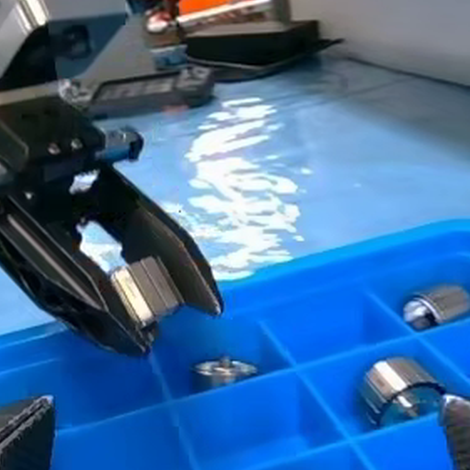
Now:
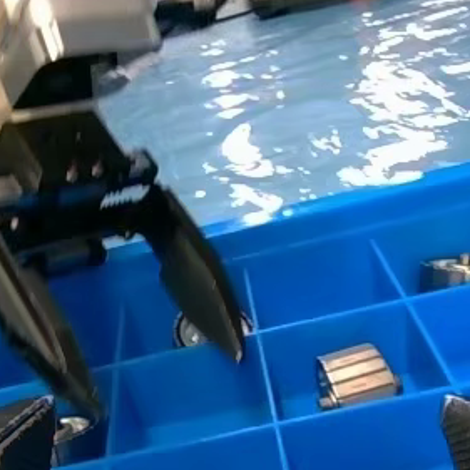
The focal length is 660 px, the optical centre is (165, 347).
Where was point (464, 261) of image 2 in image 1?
[225, 364]
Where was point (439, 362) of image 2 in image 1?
[191, 460]
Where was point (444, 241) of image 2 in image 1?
[209, 346]
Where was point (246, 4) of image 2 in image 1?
hidden
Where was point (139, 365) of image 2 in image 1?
out of view
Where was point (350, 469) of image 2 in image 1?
out of view
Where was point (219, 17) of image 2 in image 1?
hidden
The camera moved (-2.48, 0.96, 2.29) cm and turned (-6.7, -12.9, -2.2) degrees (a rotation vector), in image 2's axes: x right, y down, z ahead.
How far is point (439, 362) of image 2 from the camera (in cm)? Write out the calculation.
Same point in image 1: (191, 460)
Lens distortion: small
Without the rotation = (191, 460) rotated by (6.7, 12.9, 2.2) degrees = (339, 388)
Shift in x = 339 - 439 = -100 px
Pixels from centre = 339 - 165 = 174 px
Depth = (focal length * move right - pixels from centre * move ahead) / shift = (660 * (-2.48) - 174 * 2.29) / (-100) = (-1636.8 - 398.46) / (-100) = -2035.26 / (-100) = 20.4 cm
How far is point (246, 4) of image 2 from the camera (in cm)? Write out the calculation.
Same point in image 1: hidden, so can't triangulate
Depth: about 90.5 cm
